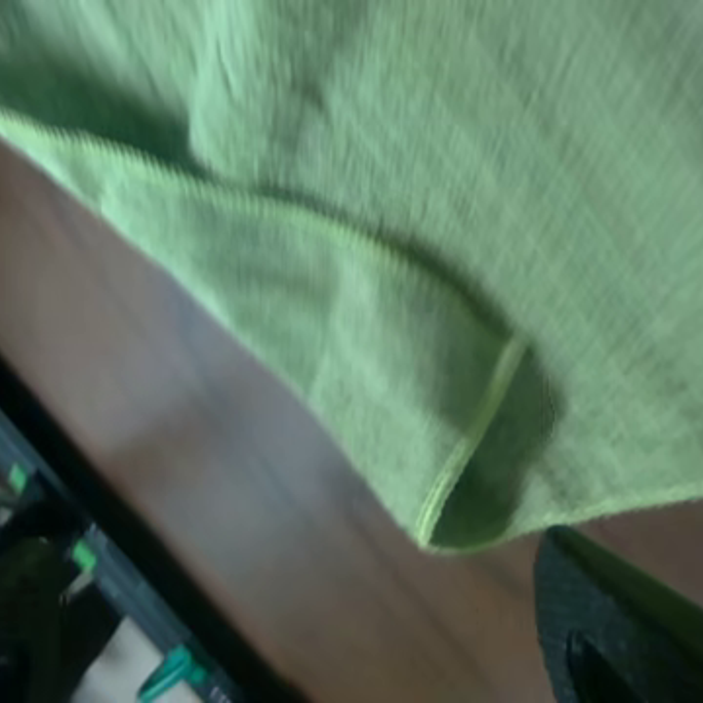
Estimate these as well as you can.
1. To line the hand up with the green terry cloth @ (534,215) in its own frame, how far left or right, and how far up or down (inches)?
Right 2.4 in, up 1.4 in
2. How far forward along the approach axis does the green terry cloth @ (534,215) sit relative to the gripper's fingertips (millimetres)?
Approx. 86 mm
